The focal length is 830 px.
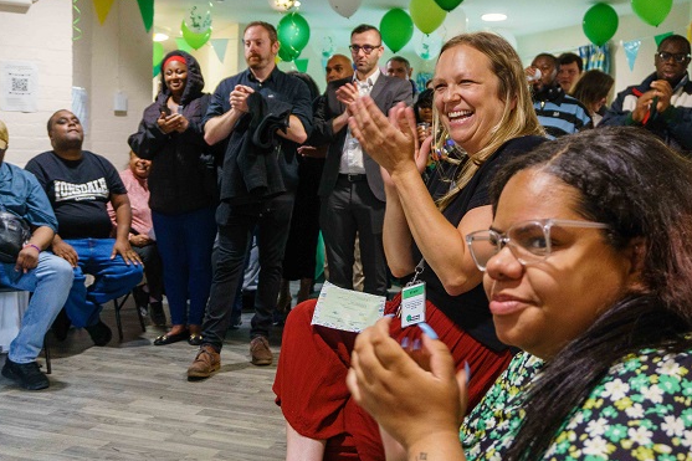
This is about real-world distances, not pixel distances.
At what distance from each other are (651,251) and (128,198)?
416cm

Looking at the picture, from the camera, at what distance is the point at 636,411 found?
0.77 metres

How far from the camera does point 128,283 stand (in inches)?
175

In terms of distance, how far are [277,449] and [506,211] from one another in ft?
6.78

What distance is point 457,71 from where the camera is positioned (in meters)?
1.99

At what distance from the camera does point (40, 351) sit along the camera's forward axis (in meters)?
4.02

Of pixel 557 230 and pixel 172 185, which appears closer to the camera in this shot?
pixel 557 230

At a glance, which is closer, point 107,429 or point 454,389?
point 454,389

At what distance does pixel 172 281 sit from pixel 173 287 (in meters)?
0.04

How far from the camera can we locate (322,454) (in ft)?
6.01

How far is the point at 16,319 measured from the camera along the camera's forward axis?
12.9 feet

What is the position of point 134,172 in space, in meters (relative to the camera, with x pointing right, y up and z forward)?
(-1.33, 0.37, 5.21)

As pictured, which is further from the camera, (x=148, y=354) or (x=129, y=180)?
(x=129, y=180)

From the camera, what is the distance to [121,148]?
6653 millimetres

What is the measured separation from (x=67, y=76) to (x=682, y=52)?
363 cm

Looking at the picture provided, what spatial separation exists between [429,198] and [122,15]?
560 cm

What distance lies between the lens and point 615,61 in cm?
933

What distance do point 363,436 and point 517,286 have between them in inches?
34.6

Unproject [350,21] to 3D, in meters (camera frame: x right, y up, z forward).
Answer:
(0.06, 2.48, 9.83)

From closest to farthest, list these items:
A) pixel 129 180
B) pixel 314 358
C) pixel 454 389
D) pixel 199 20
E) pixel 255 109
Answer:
pixel 454 389
pixel 314 358
pixel 255 109
pixel 129 180
pixel 199 20

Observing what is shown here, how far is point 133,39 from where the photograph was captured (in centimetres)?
674

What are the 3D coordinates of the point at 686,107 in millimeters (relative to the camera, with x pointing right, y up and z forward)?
(1760, 636, 4240)

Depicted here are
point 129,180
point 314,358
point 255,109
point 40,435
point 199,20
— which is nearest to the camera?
point 314,358
